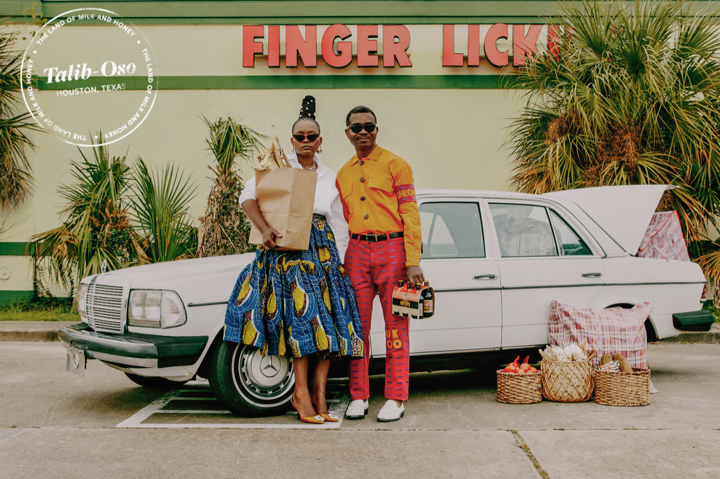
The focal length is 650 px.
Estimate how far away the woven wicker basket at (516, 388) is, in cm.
473.0
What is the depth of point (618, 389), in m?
4.652
